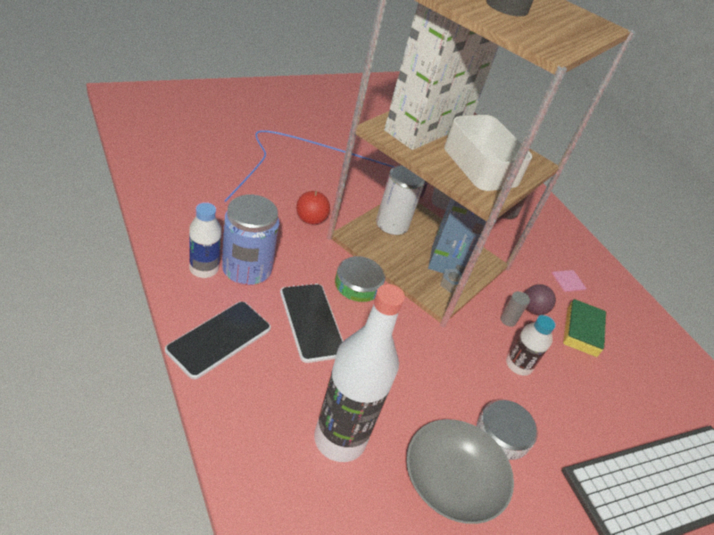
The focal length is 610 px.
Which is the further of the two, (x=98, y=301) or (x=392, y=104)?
(x=98, y=301)

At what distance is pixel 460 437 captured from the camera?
875 mm

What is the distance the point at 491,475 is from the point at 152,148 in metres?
0.89

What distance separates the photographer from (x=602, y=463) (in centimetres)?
89.2

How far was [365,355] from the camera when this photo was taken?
0.69 m

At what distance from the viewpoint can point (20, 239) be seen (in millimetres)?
2059

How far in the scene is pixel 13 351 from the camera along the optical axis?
1757 millimetres

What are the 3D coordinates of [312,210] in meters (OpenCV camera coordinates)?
(-0.082, -0.105, 1.122)

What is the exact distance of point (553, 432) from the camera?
3.062 feet

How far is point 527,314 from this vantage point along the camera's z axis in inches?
43.54

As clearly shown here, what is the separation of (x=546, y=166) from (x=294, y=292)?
0.47m

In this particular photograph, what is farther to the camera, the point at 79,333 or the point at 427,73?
the point at 79,333

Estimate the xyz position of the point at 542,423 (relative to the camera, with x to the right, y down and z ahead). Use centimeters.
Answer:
(28.7, 24.1, 94.2)

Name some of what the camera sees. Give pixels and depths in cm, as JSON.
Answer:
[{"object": "can", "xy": [399, 201], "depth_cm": 111.0}, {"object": "phone", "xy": [217, 340], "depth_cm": 92.1}, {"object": "cylinder", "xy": [514, 308], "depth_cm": 104.5}]

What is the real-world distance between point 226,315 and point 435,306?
0.36m

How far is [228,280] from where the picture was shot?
102.1 cm

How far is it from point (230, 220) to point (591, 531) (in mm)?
682

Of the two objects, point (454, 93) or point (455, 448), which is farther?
point (454, 93)
